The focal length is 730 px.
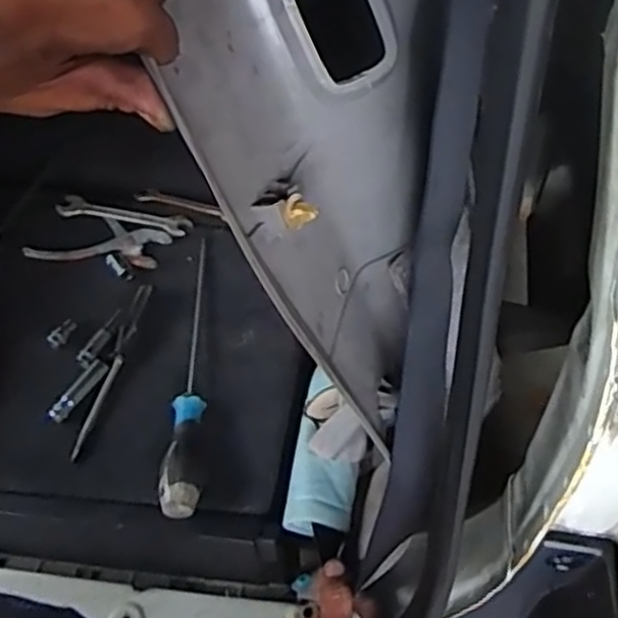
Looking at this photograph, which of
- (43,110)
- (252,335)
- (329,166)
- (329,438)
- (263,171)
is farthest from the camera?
(252,335)

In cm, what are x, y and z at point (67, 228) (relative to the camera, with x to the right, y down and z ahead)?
(-25.7, -8.6, 78.8)

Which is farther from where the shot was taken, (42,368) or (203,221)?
(203,221)

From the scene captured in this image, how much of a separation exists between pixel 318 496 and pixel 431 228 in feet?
1.031

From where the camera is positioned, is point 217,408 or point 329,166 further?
point 217,408

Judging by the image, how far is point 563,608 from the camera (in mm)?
516

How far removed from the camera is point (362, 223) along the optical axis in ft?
1.438

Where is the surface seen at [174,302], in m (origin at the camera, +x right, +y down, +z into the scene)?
(-0.135, -0.007, 0.744)

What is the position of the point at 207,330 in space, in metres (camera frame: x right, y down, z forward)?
(-0.099, 0.021, 0.716)

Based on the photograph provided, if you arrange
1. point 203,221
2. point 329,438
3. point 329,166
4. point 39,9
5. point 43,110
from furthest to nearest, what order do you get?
point 203,221 → point 329,438 → point 329,166 → point 43,110 → point 39,9

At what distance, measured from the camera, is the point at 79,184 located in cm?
84.2

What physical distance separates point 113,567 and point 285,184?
18.22 inches

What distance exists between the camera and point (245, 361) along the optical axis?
0.707 m

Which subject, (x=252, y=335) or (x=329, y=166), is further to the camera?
(x=252, y=335)

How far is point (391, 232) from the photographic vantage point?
1.474 feet

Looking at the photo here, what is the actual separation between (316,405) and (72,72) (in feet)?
1.401

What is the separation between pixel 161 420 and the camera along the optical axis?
674 mm

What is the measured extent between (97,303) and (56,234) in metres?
0.108

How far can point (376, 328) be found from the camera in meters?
0.494

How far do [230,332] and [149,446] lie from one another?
0.132 metres

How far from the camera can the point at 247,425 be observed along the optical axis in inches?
26.48

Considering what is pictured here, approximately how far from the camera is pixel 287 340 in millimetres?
717

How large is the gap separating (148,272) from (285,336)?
0.522ft
